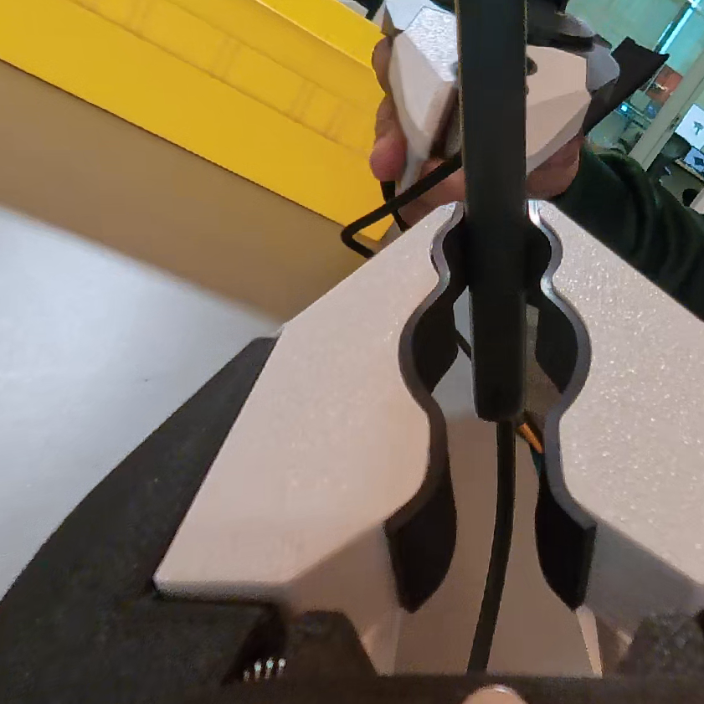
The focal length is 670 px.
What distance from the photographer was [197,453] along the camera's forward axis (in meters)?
0.09

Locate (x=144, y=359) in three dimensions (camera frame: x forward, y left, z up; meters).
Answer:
(0.267, 0.069, 0.000)

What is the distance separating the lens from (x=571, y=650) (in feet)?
0.81

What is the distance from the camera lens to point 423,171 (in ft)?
0.69

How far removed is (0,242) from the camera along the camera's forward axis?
28.4 centimetres

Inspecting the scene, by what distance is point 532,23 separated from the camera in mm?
247

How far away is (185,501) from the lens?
8.0cm

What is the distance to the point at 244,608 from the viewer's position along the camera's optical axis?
69 millimetres

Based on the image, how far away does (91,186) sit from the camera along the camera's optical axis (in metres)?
0.34

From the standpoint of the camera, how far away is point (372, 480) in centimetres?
7.8
